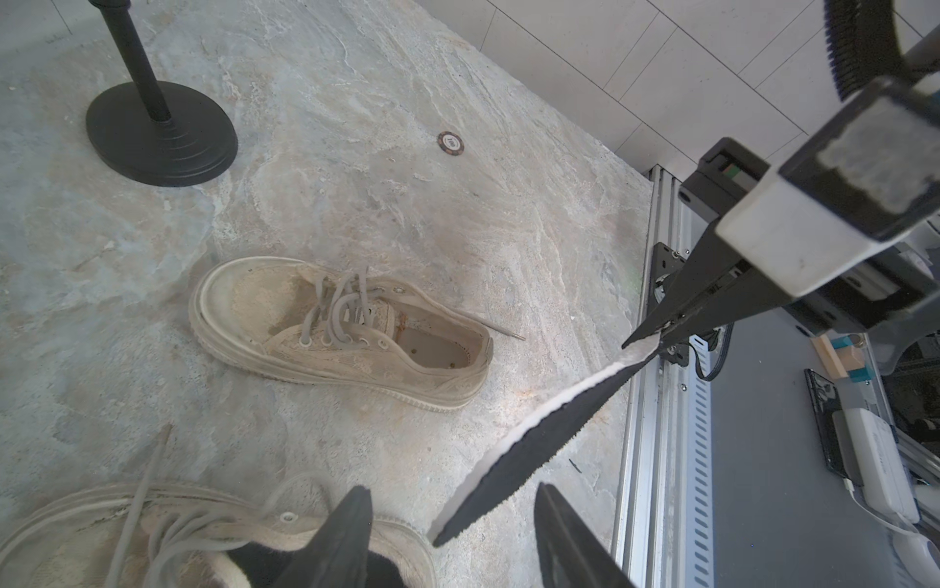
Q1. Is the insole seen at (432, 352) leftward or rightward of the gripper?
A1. Left.

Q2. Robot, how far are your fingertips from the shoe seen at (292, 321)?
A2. Approximately 21.7 centimeters.

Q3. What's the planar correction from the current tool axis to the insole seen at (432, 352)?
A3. Left 2.2 centimeters, then down 8.4 centimeters.

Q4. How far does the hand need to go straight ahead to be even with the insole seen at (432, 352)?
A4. Approximately 19.3 centimeters.

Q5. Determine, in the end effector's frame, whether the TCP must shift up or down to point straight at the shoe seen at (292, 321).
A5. Down.

